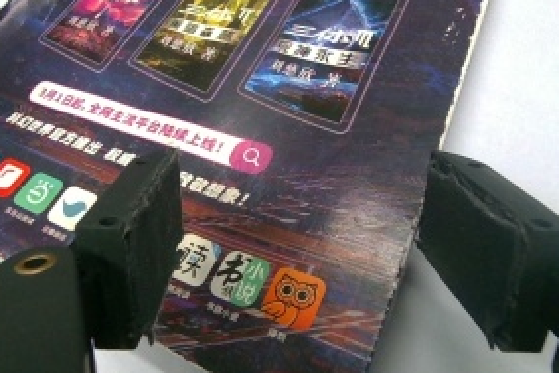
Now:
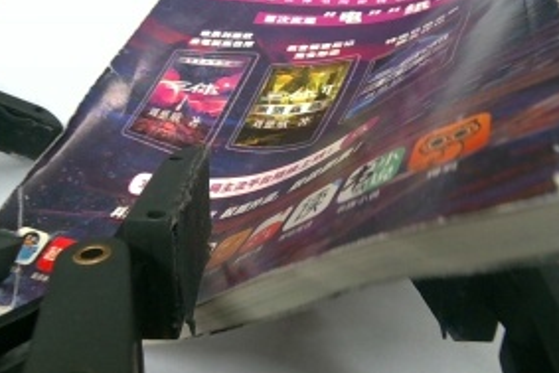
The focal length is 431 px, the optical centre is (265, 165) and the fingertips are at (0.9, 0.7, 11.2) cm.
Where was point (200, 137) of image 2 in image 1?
[107, 46]
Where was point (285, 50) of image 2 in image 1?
out of view
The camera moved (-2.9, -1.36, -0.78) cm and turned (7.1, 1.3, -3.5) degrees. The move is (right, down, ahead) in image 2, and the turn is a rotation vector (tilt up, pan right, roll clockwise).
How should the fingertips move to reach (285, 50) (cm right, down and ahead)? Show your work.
Same point in image 1: out of view, so can't triangulate
Depth ~ 20.2 cm
Right of the camera = (x - centre x) * depth / focal length = (285 - 265) * 20.2 / 431 = 0.9 cm
Down from the camera = (y - centre y) * depth / focal length = (50 - 165) * 20.2 / 431 = -5.4 cm
Offset = (right, down, depth) - fingertips = (0.9, -5.4, 20.2) - (0.9, 0.7, 11.2) = (0.0, -6.1, 9.0) cm
Between the fingers? no
